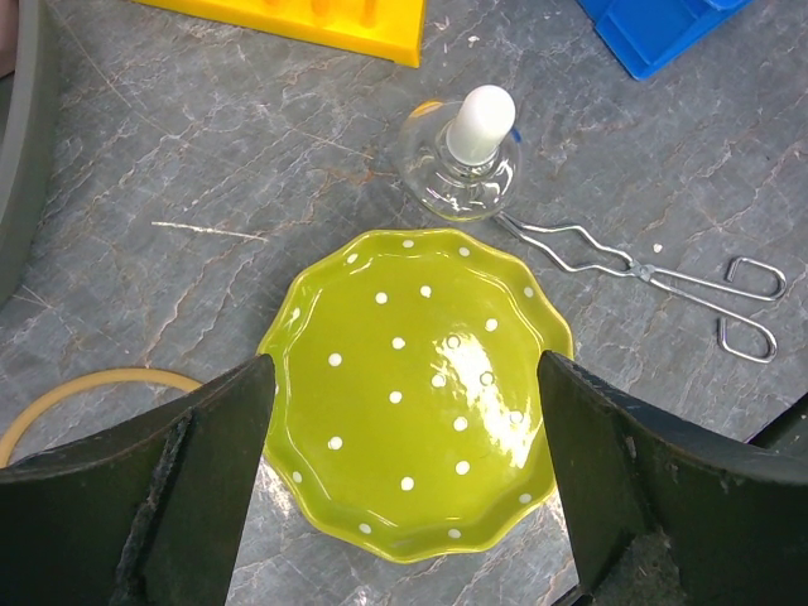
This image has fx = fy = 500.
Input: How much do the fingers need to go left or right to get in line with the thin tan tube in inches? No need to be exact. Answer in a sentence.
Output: I'd say 7 in to the left.
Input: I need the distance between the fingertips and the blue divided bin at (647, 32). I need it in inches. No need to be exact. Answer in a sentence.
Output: It measures 13 in.
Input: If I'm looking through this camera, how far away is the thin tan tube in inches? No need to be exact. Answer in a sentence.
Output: The camera is 11 in from the thin tan tube.
